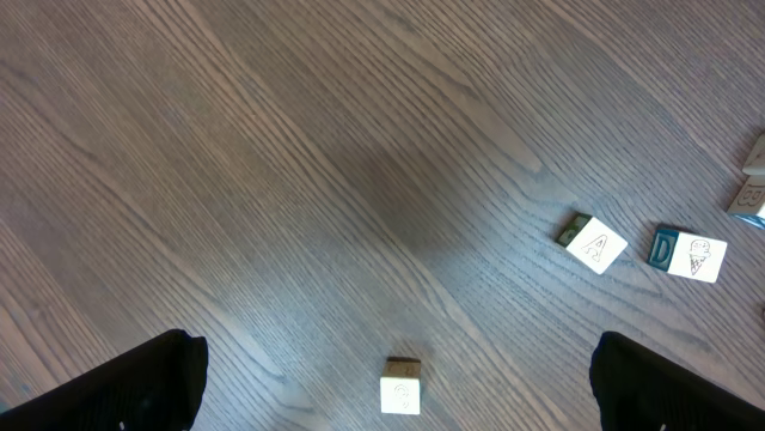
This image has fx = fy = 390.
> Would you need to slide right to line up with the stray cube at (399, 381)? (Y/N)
Y
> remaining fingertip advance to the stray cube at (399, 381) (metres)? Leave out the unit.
0.143
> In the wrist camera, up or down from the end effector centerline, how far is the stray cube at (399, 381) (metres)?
down: 0.175
